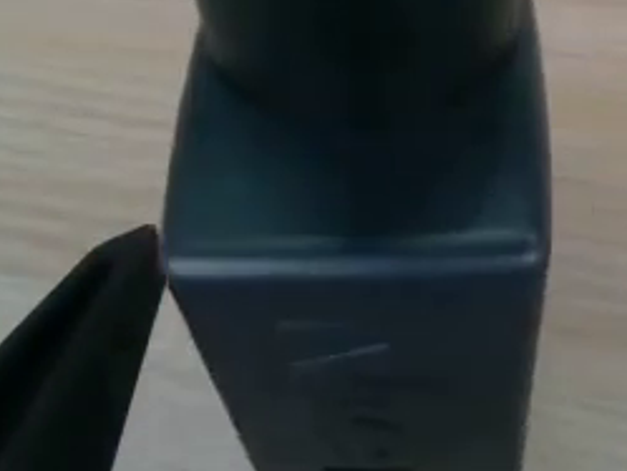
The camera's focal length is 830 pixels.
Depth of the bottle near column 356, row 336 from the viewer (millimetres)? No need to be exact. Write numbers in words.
Seventy-eight millimetres.
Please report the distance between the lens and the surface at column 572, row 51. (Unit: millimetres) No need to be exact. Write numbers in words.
Two hundred forty-five millimetres.
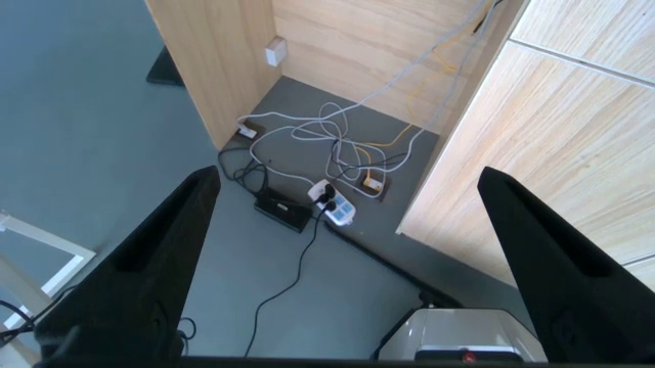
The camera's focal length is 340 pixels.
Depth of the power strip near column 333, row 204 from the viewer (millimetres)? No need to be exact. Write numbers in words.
One thousand one hundred sixteen millimetres.
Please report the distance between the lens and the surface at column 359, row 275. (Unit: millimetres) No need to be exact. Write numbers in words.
One thousand forty-two millimetres.
